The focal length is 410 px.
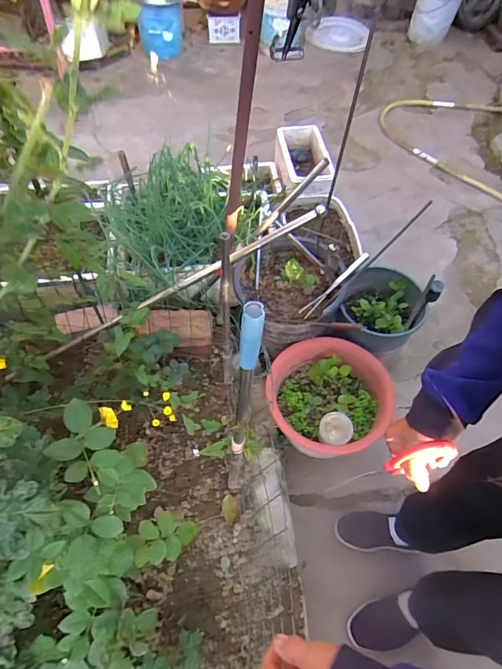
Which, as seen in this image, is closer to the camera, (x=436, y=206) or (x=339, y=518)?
(x=339, y=518)

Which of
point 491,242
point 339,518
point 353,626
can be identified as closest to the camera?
point 353,626

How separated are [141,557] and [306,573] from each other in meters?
0.551

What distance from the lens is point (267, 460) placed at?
117.7 cm

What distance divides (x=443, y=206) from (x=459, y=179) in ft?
1.075

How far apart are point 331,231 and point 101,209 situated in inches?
36.78

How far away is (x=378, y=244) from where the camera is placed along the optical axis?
1.970m

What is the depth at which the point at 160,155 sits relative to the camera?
4.850ft

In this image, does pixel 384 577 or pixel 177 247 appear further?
pixel 177 247

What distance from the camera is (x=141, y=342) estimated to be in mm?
1110

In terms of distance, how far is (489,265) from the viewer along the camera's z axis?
1917mm

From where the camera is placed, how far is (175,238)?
4.630 feet

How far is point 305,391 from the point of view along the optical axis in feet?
4.151

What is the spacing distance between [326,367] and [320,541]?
1.664 ft

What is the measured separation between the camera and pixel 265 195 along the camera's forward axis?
5.217 feet

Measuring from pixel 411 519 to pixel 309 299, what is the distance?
0.686 meters

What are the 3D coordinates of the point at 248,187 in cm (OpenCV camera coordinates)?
(-1.1, -58.6, 162.7)

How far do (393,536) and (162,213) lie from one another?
1.253 metres

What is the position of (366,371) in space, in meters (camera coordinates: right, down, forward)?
(0.356, 0.115, 1.261)

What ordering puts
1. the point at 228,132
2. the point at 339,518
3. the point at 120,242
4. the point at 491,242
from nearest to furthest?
the point at 339,518 < the point at 120,242 < the point at 491,242 < the point at 228,132

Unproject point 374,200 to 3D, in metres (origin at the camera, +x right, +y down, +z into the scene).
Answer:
(0.659, -0.713, 2.173)

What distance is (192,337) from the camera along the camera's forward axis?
1.295 metres

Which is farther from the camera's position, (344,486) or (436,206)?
(436,206)
